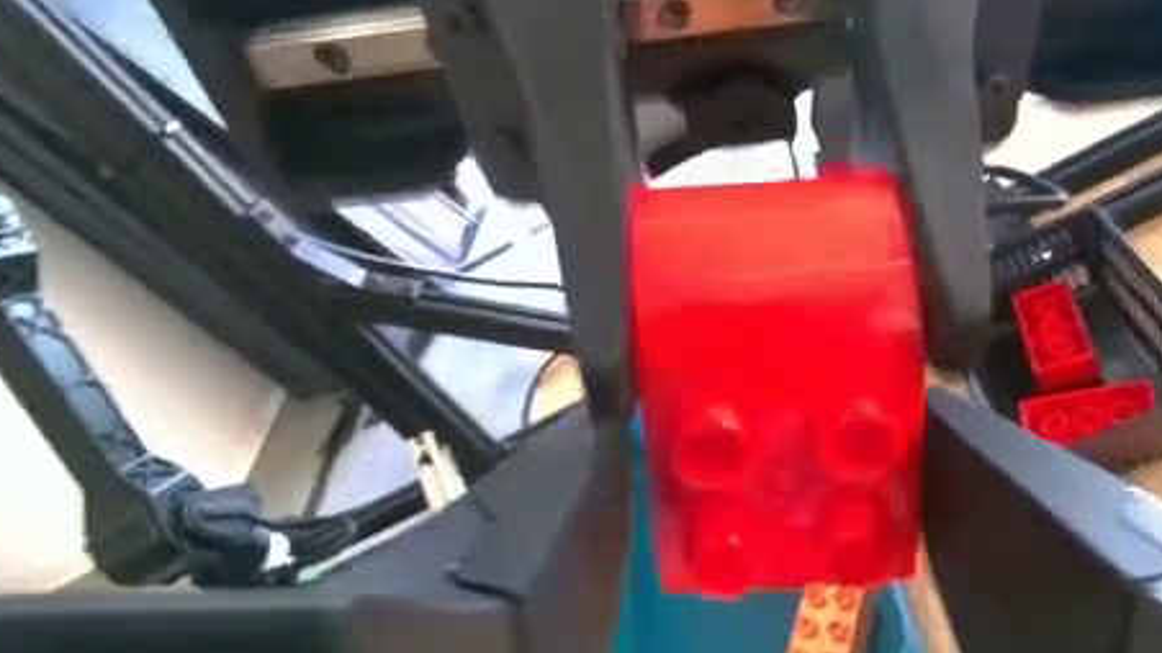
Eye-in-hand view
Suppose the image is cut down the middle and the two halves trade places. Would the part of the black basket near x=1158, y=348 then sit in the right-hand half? no
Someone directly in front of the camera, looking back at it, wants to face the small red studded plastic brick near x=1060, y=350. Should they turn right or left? left
